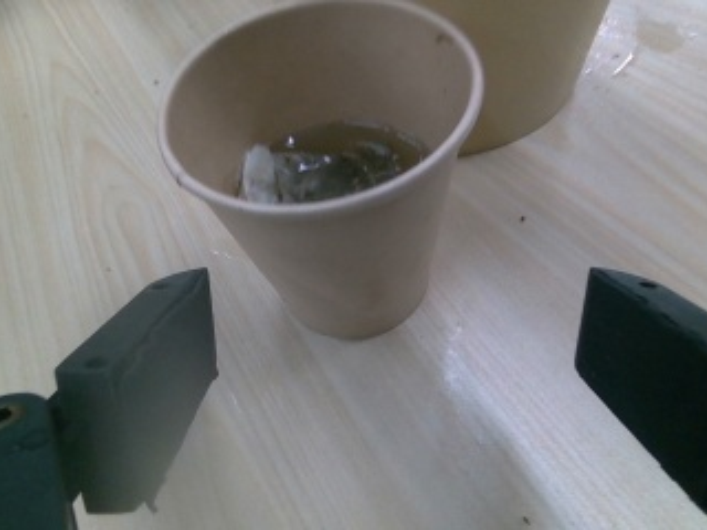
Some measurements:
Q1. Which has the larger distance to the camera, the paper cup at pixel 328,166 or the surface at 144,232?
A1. the surface at 144,232

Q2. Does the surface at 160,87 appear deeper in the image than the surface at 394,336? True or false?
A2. true

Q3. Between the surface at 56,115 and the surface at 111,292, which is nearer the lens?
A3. the surface at 111,292

